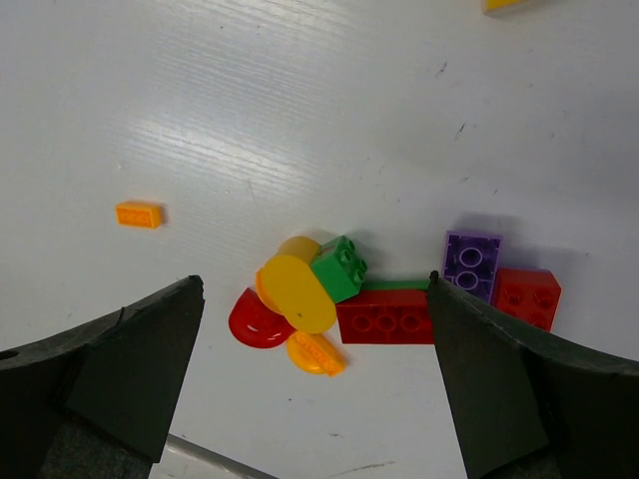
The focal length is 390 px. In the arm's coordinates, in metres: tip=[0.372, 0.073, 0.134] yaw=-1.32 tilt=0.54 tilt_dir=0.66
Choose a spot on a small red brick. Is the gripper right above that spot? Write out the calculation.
Small red brick: at (527, 296)
Spot straight below the gripper: (364, 197)
Gap right in the image ≈ 0.101 m
Gap up in the image ≈ -0.042 m
Image right, in the arm's axes = (cos(yaw), sin(yaw)) = (cos(-1.32), sin(-1.32)) = (0.248, -0.969)
Image up, in the arm's axes = (-sin(yaw), cos(yaw)) = (0.969, 0.248)
Move = gap right × image right + gap up × image up = 0.101 × (0.248, -0.969) + (-0.042) × (0.969, 0.248) = (-0.016, -0.108) m
New position = tip + move = (0.372, 0.073) + (-0.016, -0.108) = (0.356, -0.035) m
Distance to move = √((-0.016)² + (-0.108)²) = 0.109 m
Lined up (within 0.02 m)? 0.109 ≥ 0.02, so no
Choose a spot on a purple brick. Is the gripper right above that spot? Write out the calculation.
Purple brick: at (471, 263)
Spot straight below the gripper: (364, 197)
Gap right in the image ≈ 0.070 m
Gap up in the image ≈ -0.031 m
Image right, in the arm's axes = (cos(yaw), sin(yaw)) = (cos(-1.32), sin(-1.32)) = (0.248, -0.969)
Image up, in the arm's axes = (-sin(yaw), cos(yaw)) = (0.969, 0.248)
Move = gap right × image right + gap up × image up = 0.070 × (0.248, -0.969) + (-0.031) × (0.969, 0.248) = (-0.013, -0.076) m
New position = tip + move = (0.372, 0.073) + (-0.013, -0.076) = (0.359, -0.003) m
Distance to move = √((-0.013)² + (-0.076)²) = 0.077 m
Lined up (within 0.02 m)? 0.077 ≥ 0.02, so no
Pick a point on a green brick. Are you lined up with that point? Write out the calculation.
Green brick: at (339, 267)
Spot straight below the gripper: (364, 197)
Gap right in the image ≈ -0.010 m
Gap up in the image ≈ -0.038 m
Image right, in the arm's axes = (cos(yaw), sin(yaw)) = (cos(-1.32), sin(-1.32)) = (0.248, -0.969)
Image up, in the arm's axes = (-sin(yaw), cos(yaw)) = (0.969, 0.248)
Move = gap right × image right + gap up × image up = -0.010 × (0.248, -0.969) + (-0.038) × (0.969, 0.248) = (-0.039, 0.000) m
New position = tip + move = (0.372, 0.073) + (-0.039, 0.000) = (0.333, 0.073) m
Distance to move = √((-0.039)² + 0.000²) = 0.039 m
Lined up (within 0.02 m)? 0.039 ≥ 0.02, so no
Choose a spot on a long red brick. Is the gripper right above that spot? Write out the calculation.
Long red brick: at (386, 317)
Spot straight below the gripper: (364, 197)
Gap right in the image ≈ 0.022 m
Gap up in the image ≈ -0.073 m
Image right, in the arm's axes = (cos(yaw), sin(yaw)) = (cos(-1.32), sin(-1.32)) = (0.248, -0.969)
Image up, in the arm's axes = (-sin(yaw), cos(yaw)) = (0.969, 0.248)
Move = gap right × image right + gap up × image up = 0.022 × (0.248, -0.969) + (-0.073) × (0.969, 0.248) = (-0.065, -0.039) m
New position = tip + move = (0.372, 0.073) + (-0.065, -0.039) = (0.307, 0.034) m
Distance to move = √((-0.065)² + (-0.039)²) = 0.076 m
Lined up (within 0.02 m)? 0.076 ≥ 0.02, so no
